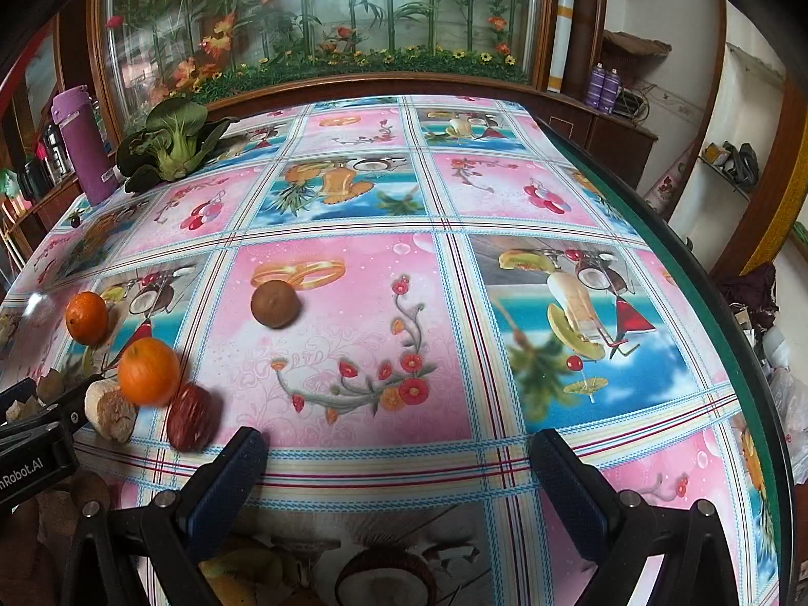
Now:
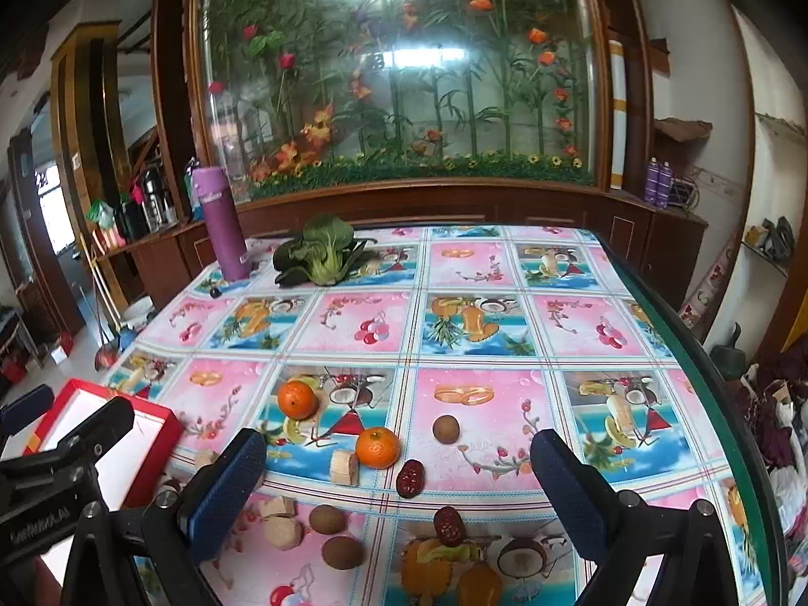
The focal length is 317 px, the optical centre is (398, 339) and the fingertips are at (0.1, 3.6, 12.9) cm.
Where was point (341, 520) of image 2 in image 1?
[110, 498]
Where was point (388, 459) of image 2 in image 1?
[155, 389]
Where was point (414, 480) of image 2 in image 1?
[184, 422]
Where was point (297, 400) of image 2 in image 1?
[78, 317]
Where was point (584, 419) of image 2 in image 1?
[508, 307]
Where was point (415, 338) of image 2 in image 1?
[250, 211]
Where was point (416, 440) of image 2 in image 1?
[211, 355]
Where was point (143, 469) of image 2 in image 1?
out of view
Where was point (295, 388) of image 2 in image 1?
[77, 302]
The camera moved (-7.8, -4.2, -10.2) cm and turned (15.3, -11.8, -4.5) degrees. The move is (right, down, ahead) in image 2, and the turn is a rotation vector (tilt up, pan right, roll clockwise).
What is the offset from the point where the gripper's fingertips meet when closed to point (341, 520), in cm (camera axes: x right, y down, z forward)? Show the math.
Same point in image 1: (110, 498)
Lens distortion: too large to triangulate
Depth by eye ~ 18.5 cm
Right of the camera ~ -3.8 cm
Down from the camera ~ 12.2 cm
From the fingertips = (right, down, depth) - fingertips = (-3.8, 12.2, 18.5) - (0.1, 3.6, 12.9) = (-3.9, 8.6, 5.6) cm
Between the fingers? no
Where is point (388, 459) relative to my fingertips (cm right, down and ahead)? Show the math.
Same point in image 1: (155, 389)
Lens distortion: too large to triangulate
Depth by eye ~ 21.6 cm
Right of the camera ~ -0.7 cm
Down from the camera ~ 8.7 cm
From the fingertips = (right, down, depth) - fingertips = (-0.7, 8.7, 21.6) - (0.1, 3.6, 12.9) = (-0.8, 5.1, 8.7) cm
Between the fingers? no
